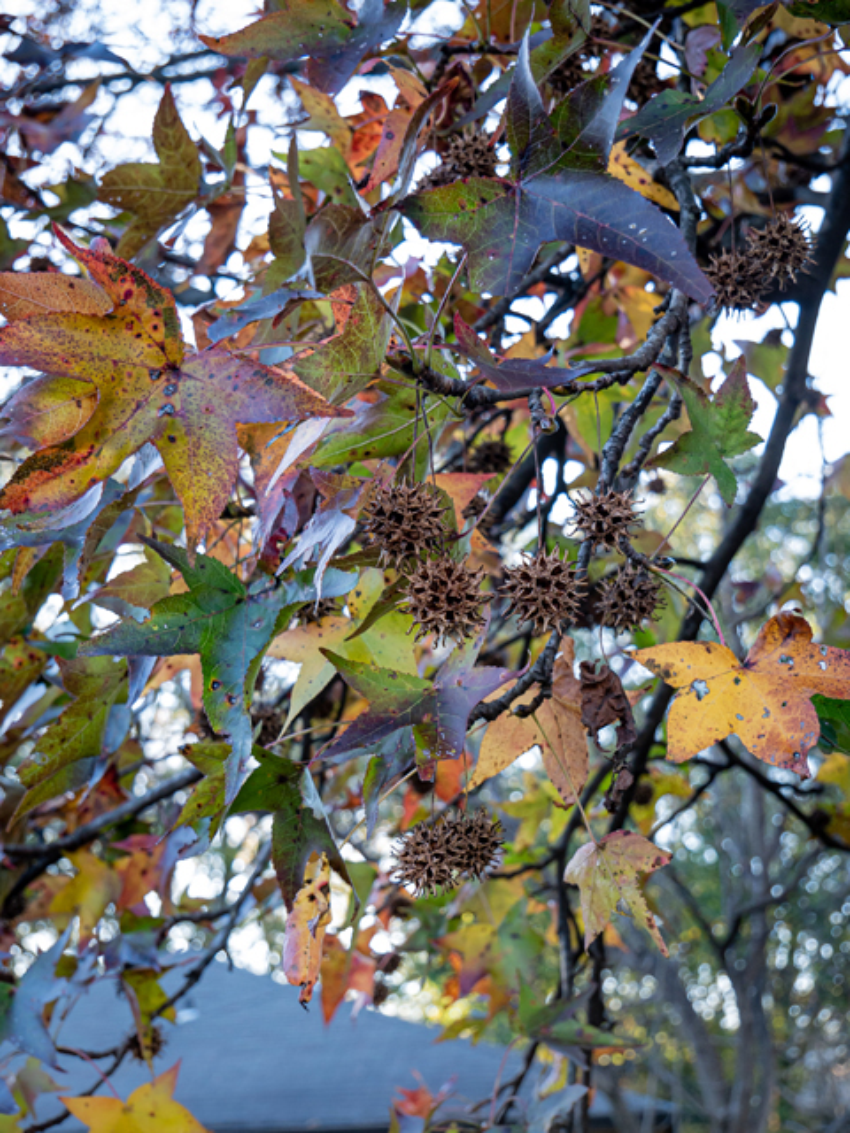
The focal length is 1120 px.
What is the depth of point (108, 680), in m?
0.490
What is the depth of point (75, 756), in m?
0.493
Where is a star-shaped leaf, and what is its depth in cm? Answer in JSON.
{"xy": [555, 199], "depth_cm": 35.6}
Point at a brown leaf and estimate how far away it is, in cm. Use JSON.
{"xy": [309, 928], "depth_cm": 37.5}
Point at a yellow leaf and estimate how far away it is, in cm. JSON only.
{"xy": [542, 733], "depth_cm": 41.3}
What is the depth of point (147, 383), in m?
0.355
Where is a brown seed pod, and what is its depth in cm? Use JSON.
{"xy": [447, 852], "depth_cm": 37.4}
